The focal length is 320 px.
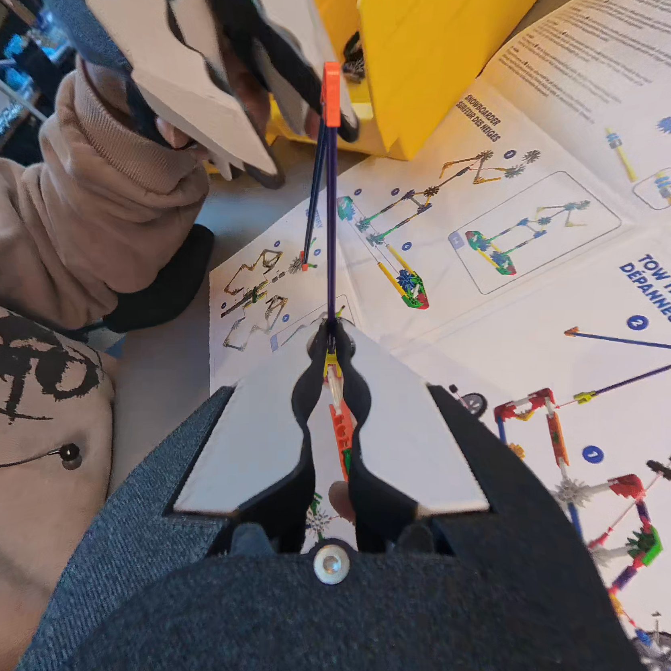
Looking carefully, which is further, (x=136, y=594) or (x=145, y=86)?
(x=145, y=86)

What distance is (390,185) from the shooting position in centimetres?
25.6

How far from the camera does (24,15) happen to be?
165.59 inches

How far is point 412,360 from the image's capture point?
0.184 metres

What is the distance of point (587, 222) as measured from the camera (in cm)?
16.6

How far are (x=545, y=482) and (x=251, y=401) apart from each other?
0.409 feet

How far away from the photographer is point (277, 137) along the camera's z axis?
398mm

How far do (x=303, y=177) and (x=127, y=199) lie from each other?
0.509 ft

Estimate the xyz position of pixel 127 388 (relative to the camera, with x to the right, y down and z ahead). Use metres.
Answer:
(-0.220, 0.058, 0.341)

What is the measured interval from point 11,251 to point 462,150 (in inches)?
15.83

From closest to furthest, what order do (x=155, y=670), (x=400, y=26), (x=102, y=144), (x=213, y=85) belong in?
(x=155, y=670)
(x=213, y=85)
(x=400, y=26)
(x=102, y=144)

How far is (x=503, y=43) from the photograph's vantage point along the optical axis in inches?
10.21

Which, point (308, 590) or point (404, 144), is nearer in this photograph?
point (308, 590)

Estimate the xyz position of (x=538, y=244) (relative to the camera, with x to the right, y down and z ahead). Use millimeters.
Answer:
(108, -47, 174)

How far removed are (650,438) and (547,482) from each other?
1.54 inches

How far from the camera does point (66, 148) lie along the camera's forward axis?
0.244 m

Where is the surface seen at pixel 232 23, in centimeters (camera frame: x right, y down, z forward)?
(-4.4, -13.2, 14.8)

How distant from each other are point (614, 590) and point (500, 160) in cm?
22.3

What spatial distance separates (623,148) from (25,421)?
0.451 m

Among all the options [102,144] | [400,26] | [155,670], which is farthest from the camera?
[102,144]

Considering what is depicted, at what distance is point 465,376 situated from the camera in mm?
165

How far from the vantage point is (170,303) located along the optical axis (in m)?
0.340

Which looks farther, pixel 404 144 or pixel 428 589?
pixel 404 144
